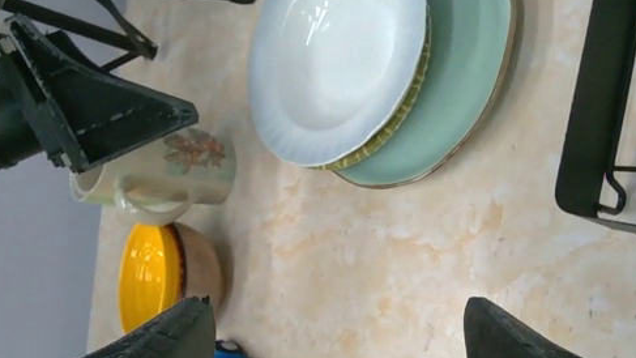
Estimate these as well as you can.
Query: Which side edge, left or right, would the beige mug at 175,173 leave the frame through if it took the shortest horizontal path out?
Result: Left.
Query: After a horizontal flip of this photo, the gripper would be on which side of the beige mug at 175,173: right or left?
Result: Left.
